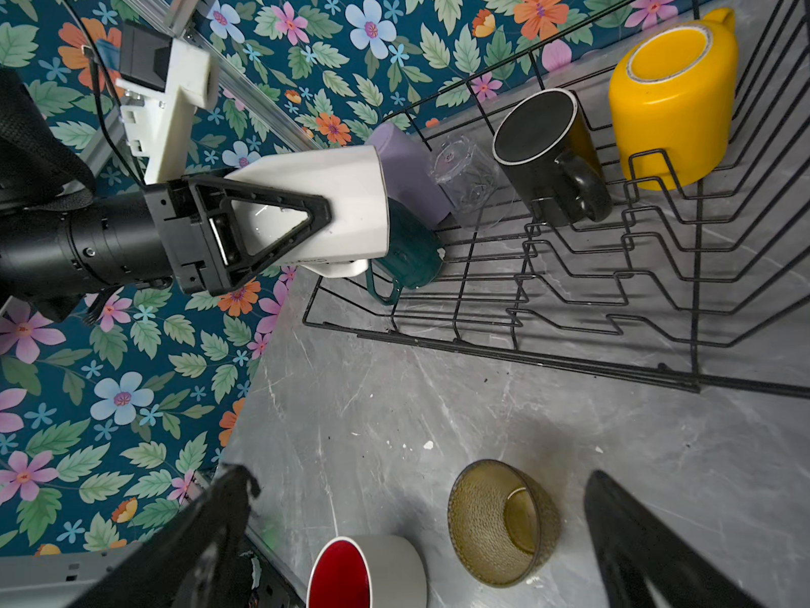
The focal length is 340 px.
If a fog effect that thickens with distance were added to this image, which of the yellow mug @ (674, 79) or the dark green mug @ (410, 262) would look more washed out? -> The dark green mug.
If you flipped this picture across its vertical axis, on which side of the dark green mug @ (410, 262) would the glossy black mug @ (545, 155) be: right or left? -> Left.
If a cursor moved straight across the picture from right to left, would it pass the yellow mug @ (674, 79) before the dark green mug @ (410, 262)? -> Yes.
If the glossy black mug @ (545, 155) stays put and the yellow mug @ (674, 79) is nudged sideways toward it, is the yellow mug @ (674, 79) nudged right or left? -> Left.
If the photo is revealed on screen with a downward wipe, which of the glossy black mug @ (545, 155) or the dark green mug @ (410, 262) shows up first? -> The glossy black mug.
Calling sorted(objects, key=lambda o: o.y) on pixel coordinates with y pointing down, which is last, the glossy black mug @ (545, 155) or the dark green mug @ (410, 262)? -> The dark green mug.
